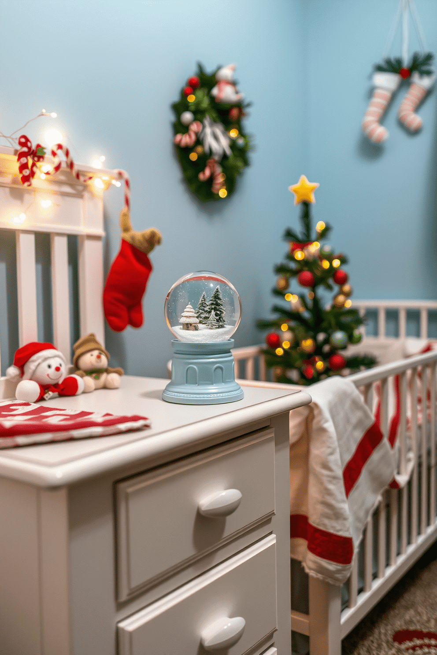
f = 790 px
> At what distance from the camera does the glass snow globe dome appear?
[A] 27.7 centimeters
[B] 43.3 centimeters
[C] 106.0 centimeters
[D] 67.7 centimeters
C
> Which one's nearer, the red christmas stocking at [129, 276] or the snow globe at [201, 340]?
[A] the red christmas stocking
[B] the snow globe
B
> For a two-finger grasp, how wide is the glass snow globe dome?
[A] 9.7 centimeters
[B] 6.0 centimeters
A
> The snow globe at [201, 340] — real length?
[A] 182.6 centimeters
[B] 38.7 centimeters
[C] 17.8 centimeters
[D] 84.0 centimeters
C
